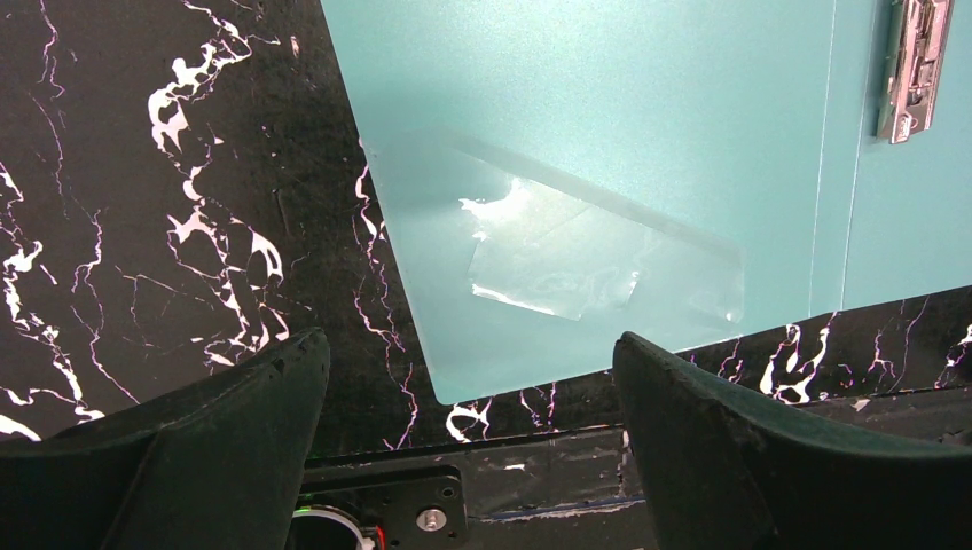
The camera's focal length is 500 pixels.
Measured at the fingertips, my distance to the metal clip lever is 0.27 meters.
